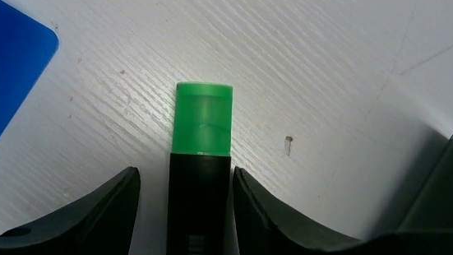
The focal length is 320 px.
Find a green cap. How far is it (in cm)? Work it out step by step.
Position in the image: (203, 104)
Opposite edges: (201, 154), (204, 83)
Apparent span = √((204 − 201)² + (154 − 83)²) = 71 px
Physical span ≈ 3.1 cm
Depth = focal length × physical span ÷ apparent span = 320 × 3.1 ÷ 71 = 14.0 cm
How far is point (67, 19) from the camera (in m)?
0.15
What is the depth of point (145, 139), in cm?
15.0
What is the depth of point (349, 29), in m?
0.17
